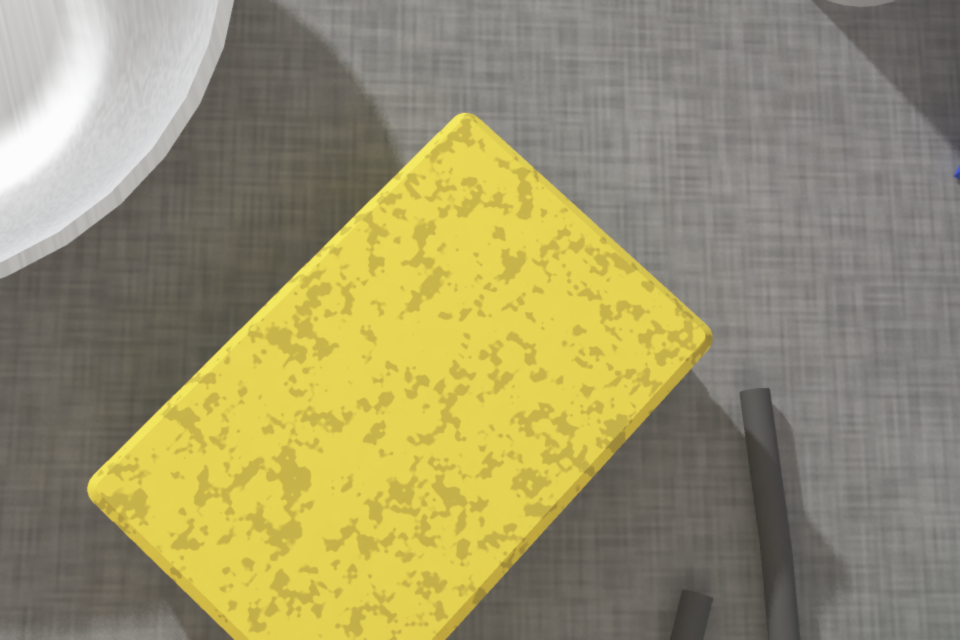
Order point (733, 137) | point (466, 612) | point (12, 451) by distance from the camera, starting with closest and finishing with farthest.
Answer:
point (466, 612), point (12, 451), point (733, 137)

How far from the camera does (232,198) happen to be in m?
0.310

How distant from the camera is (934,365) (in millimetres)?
315

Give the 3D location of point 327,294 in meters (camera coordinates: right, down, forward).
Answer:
(-0.030, -0.005, 0.277)

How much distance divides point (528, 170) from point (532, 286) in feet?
0.079

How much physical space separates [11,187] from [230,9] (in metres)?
0.062

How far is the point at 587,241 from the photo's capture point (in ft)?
0.929

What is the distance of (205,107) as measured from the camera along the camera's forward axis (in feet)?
1.031

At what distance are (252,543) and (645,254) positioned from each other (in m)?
0.109

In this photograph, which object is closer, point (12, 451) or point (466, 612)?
point (466, 612)

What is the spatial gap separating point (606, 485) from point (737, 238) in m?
0.064

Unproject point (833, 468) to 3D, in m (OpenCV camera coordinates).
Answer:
(0.077, 0.032, 0.308)

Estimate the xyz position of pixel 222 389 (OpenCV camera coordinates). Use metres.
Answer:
(-0.049, 0.013, 0.271)

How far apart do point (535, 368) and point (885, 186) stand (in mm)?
102

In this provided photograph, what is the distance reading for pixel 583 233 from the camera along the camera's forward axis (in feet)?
0.930

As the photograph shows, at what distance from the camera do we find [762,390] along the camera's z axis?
0.996 feet

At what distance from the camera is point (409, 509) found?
269 millimetres

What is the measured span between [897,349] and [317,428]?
13.2cm

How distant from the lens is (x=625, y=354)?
279 millimetres

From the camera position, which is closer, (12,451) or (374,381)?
(374,381)

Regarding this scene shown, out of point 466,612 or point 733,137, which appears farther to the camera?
point 733,137

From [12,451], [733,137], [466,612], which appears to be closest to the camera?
[466,612]

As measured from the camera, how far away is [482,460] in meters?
0.272
